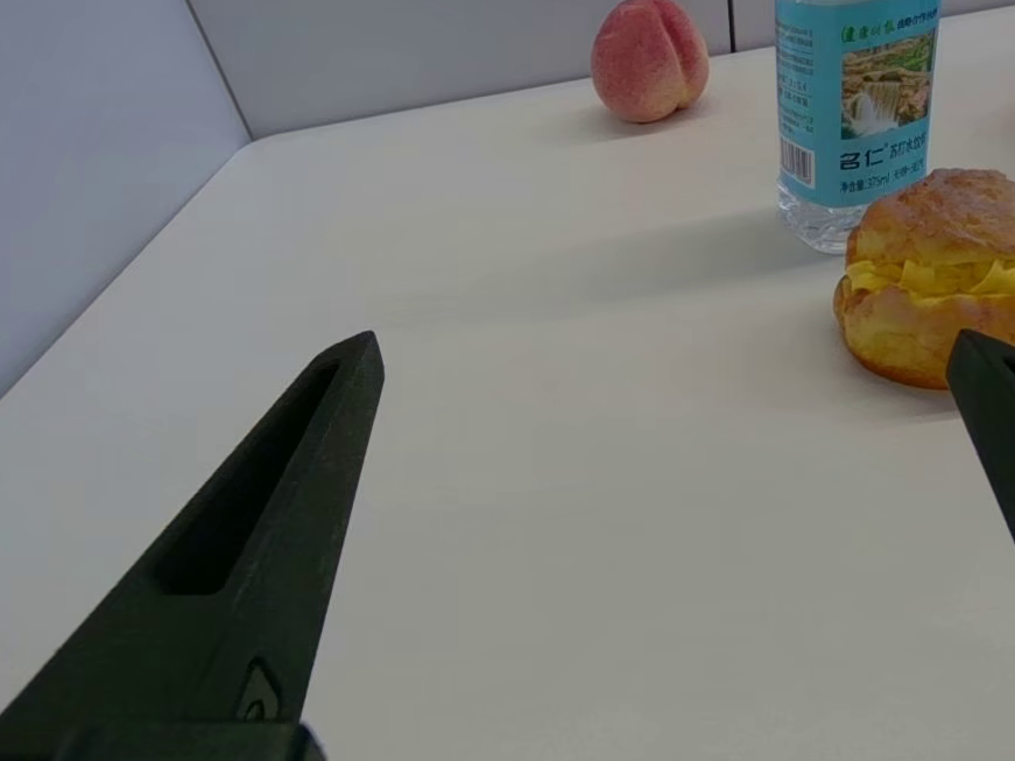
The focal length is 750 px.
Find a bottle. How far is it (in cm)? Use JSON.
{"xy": [853, 4], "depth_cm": 27.8}
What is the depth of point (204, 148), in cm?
56.5
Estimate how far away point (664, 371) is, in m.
0.297
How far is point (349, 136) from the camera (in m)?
0.589
